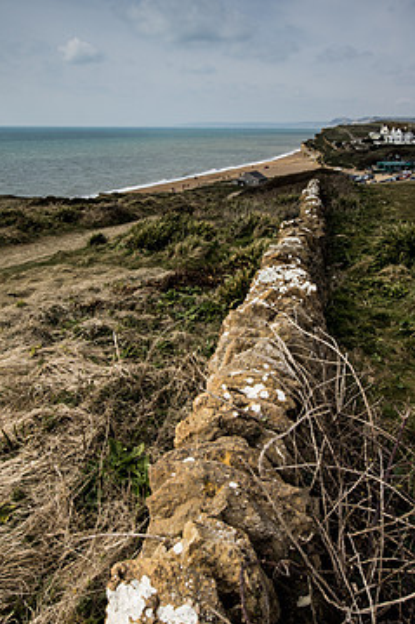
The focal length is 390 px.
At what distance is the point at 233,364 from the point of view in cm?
312

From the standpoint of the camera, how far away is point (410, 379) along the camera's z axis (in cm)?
383

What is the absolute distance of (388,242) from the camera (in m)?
7.32

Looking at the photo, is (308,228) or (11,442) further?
(308,228)

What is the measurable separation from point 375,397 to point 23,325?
472 centimetres

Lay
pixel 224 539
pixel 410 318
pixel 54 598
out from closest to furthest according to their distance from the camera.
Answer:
1. pixel 224 539
2. pixel 54 598
3. pixel 410 318

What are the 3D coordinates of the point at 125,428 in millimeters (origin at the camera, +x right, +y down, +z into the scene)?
(-678, 978, 3500)

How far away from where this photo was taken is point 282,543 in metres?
1.71

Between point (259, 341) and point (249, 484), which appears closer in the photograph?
point (249, 484)

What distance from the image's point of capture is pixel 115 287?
7.17 meters

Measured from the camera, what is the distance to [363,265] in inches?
279

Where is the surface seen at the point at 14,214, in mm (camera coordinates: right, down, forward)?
(-8049, -4206, 17024)

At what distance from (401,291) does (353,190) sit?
1352 cm

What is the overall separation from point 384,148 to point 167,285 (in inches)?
2400

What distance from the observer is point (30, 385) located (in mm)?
4214

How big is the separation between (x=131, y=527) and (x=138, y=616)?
45.3 inches

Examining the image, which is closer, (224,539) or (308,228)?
(224,539)

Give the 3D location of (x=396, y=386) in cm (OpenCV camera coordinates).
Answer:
(188, 72, 374)

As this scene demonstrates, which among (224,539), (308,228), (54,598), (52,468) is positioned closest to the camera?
(224,539)

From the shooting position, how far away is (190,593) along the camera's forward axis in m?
1.48

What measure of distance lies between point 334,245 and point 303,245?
2874mm

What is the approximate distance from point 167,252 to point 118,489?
7.20 metres

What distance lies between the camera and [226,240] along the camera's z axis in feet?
33.7
